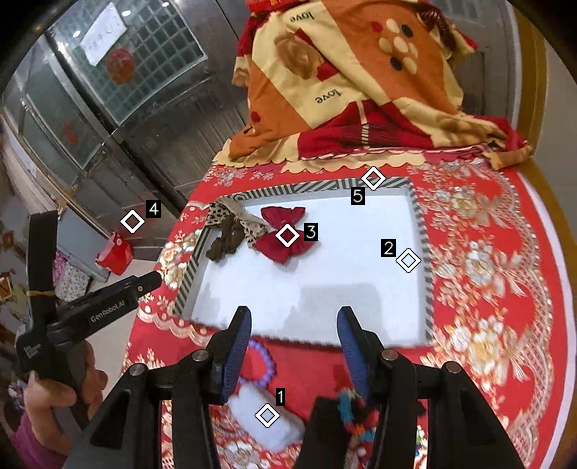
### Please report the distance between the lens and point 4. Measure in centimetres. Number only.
153.2

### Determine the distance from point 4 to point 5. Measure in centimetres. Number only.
192.6

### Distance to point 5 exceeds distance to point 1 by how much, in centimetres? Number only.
11.4

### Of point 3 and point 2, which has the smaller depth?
point 2

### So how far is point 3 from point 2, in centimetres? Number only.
16.5

